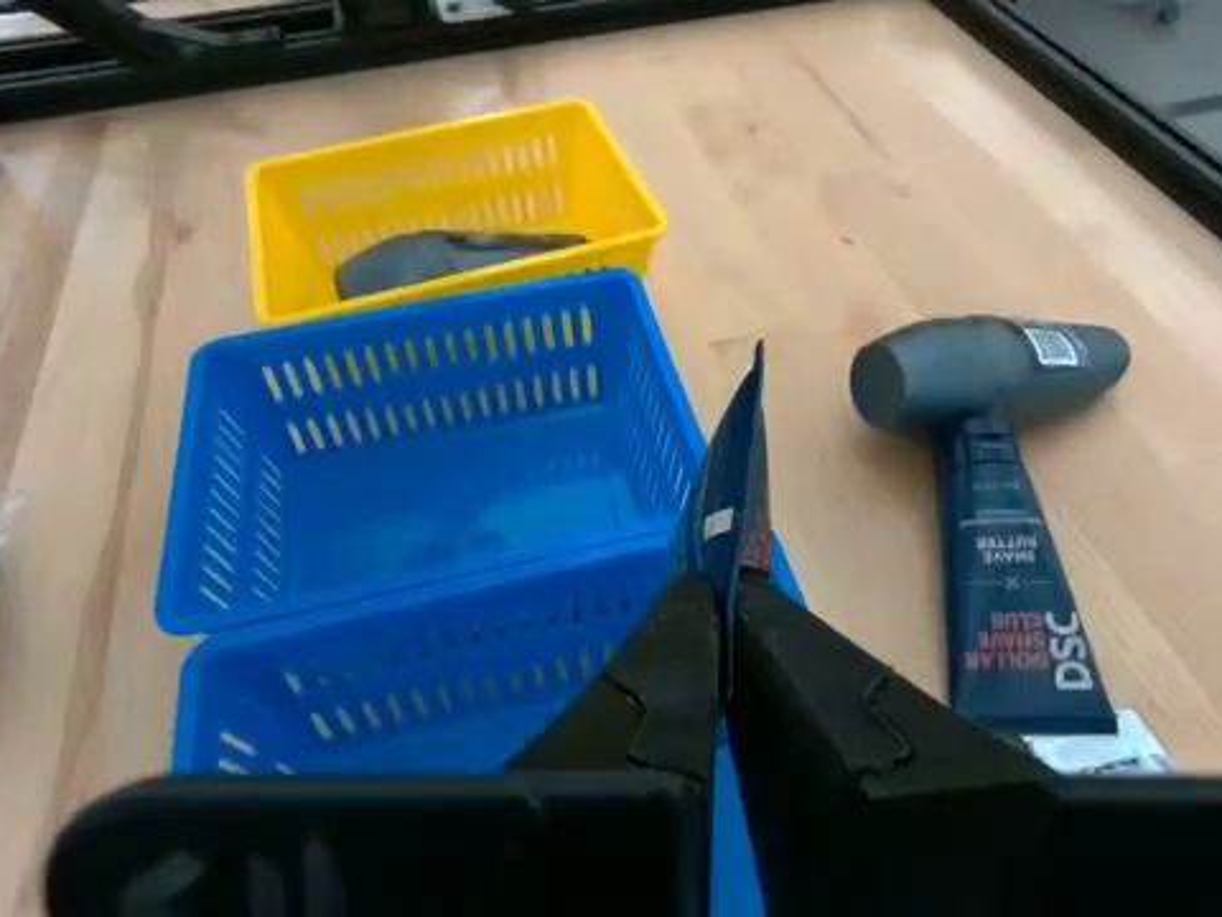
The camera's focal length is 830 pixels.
Quick one: depth of the yellow tray at pixel x=520, y=169?
a: 38.1 cm
b: 18.8 cm
Answer: a: 38.1 cm
how long the dark tube at pixel x=1024, y=676 is?
a: 10.3 cm
b: 14.9 cm
Answer: a: 10.3 cm
How far is the dark tube at pixel x=1024, y=676 from me, looking through this camera?
a: 23.9 cm
b: 36.5 cm
c: 55.7 cm
d: 84.9 cm
Answer: a: 23.9 cm
What's the minimum gripper opening that fits around the dark tube at pixel x=1024, y=676?
a: 3.6 cm
b: 7.8 cm
c: 36.7 cm
d: 17.0 cm
Answer: a: 3.6 cm
